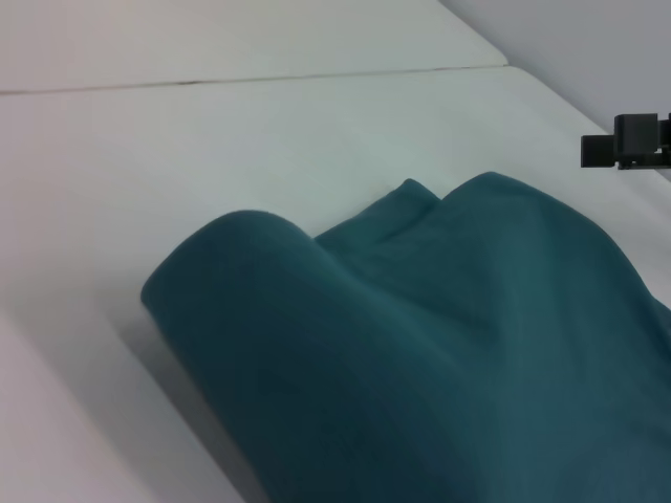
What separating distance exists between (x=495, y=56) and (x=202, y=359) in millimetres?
610

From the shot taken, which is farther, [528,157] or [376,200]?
[528,157]

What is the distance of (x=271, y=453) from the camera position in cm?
20.8

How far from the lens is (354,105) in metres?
0.468

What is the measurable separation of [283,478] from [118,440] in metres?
0.055

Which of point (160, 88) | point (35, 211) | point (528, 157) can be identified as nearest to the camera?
point (35, 211)

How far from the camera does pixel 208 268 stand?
0.220 metres

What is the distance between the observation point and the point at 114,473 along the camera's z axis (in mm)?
200

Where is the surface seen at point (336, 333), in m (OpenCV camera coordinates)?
(0.002, 0.025, 0.203)

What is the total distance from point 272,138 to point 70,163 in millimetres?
128

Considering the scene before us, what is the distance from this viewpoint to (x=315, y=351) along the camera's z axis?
202 millimetres

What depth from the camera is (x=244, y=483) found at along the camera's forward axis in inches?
8.55

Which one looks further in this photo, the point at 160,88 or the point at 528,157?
the point at 528,157

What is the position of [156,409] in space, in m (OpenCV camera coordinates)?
(-0.059, 0.053, 0.222)

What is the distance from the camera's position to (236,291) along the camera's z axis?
0.701ft

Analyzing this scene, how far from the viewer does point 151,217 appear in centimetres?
28.9

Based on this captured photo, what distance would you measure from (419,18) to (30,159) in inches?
20.48

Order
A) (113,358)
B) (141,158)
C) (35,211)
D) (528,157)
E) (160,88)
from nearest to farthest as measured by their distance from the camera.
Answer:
(113,358)
(35,211)
(141,158)
(160,88)
(528,157)

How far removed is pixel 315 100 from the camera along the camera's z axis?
44.7cm

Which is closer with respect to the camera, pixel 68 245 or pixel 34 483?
pixel 34 483

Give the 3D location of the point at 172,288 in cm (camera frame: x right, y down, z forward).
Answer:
(-5.5, 1.2, 22.7)

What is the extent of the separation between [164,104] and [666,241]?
422 mm

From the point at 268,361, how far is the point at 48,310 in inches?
3.41
